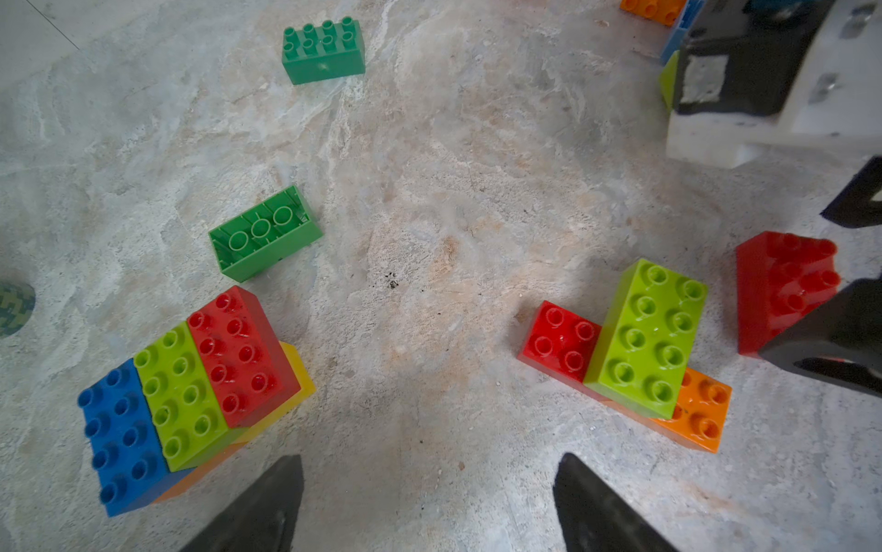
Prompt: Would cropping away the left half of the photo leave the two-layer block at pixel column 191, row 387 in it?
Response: No

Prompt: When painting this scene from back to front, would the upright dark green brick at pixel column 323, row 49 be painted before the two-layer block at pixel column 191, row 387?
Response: Yes

